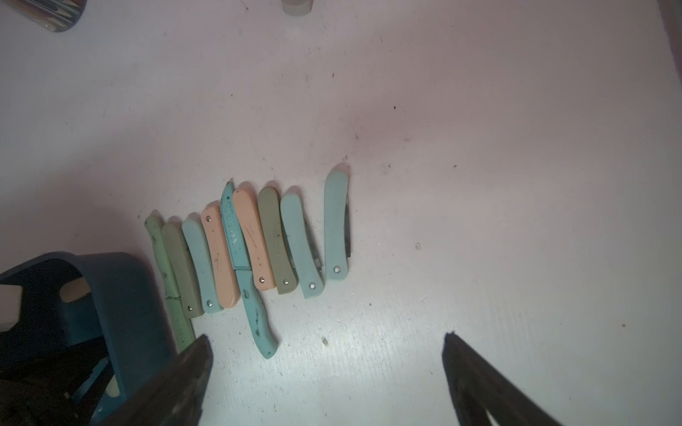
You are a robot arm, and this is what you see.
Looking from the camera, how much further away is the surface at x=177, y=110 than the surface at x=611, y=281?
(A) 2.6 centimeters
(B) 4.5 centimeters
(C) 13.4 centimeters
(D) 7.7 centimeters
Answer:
(D) 7.7 centimeters
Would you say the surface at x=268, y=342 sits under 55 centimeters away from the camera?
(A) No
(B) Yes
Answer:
(B) Yes
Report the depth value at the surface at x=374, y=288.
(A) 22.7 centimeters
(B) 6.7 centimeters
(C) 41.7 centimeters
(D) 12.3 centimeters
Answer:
(A) 22.7 centimeters
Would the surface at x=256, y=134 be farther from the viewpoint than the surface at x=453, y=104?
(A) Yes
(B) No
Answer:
(A) Yes
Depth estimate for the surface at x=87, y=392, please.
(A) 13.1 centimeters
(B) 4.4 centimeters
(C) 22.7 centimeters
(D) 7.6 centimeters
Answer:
(C) 22.7 centimeters
